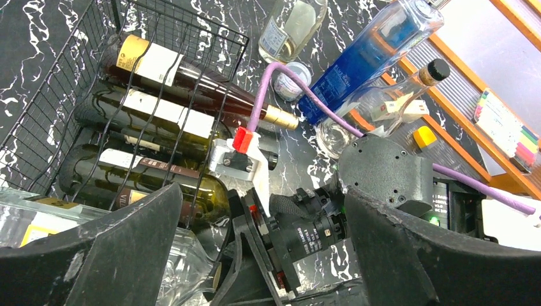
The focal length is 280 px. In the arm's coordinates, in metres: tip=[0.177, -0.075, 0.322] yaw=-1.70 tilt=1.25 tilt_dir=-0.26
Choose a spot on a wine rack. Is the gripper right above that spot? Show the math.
Wine rack: at (58, 95)
Spot straight below the gripper: (194, 229)
Gap right in the picture ≈ -0.219 m
Gap up in the picture ≈ 0.193 m
Picture right, in the arm's axes = (cos(yaw), sin(yaw)) = (cos(-1.70), sin(-1.70)) = (-0.129, -0.992)
Picture up, in the arm's axes = (-sin(yaw), cos(yaw)) = (0.992, -0.129)
Move = gap right * picture right + gap up * picture up = -0.219 * (-0.129, -0.992) + 0.193 * (0.992, -0.129) = (0.220, 0.192) m
New position = tip + move = (0.177, -0.075) + (0.220, 0.192) = (0.397, 0.117) m
Distance to move = sqrt(0.220^2 + 0.192^2) = 0.292 m
Lined up (within 0.02 m)? 0.292 >= 0.02, so no
